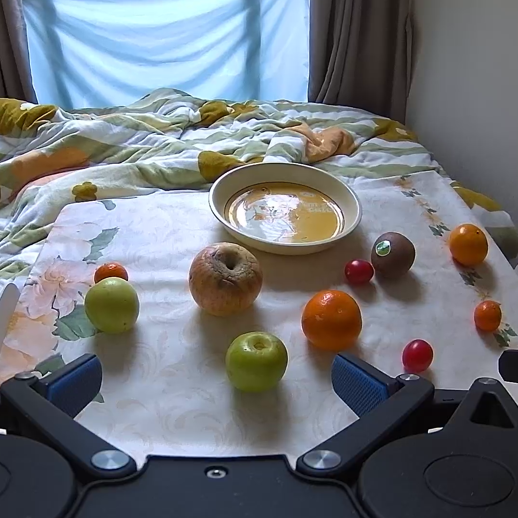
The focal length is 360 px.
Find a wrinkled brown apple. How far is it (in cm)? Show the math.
Location: (225, 278)
Opposite edges: (188, 279), (262, 279)
Apparent span = 262 - 188 = 74 px
True span ≈ 6.8 cm
Depth = focal length × true span / apparent span = 360 × 6.8 / 74 = 33.1 cm
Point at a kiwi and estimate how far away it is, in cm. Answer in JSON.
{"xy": [393, 254], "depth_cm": 36.0}
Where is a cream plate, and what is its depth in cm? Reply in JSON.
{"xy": [285, 213], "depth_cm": 46.3}
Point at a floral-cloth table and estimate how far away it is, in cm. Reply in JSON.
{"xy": [167, 410], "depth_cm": 28.4}
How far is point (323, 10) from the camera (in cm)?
111.8
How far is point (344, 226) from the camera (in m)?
0.430
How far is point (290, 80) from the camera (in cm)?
148.8
